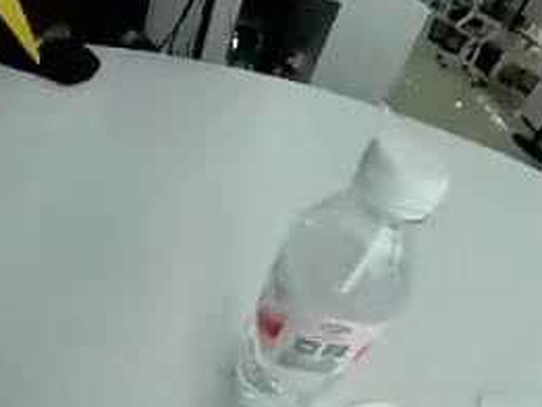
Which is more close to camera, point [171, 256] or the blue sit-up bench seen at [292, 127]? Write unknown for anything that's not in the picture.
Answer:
unknown
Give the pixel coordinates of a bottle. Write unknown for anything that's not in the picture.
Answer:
[333, 287]
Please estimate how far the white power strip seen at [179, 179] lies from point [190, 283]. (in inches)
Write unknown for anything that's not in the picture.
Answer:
unknown
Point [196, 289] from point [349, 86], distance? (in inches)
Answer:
About 80.7 inches
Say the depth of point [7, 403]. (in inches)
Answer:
About 7.9 inches
